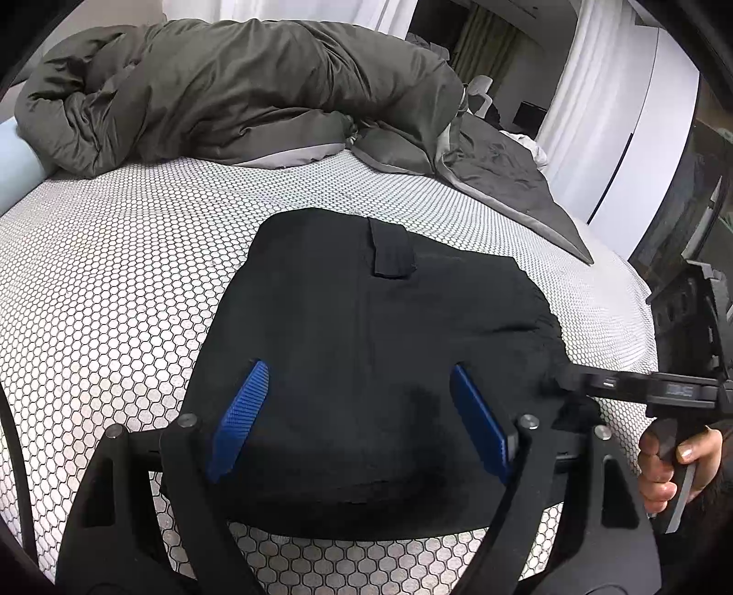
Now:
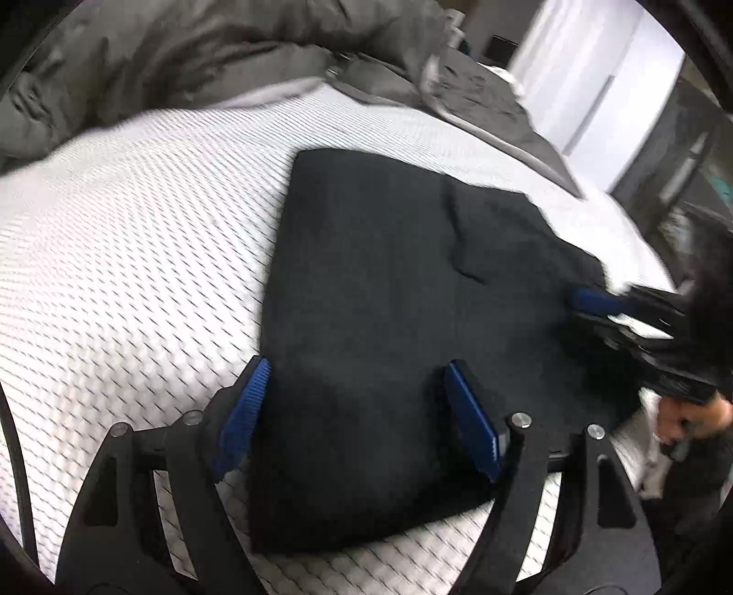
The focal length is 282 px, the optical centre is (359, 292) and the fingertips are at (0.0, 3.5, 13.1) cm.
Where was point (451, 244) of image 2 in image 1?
[409, 294]
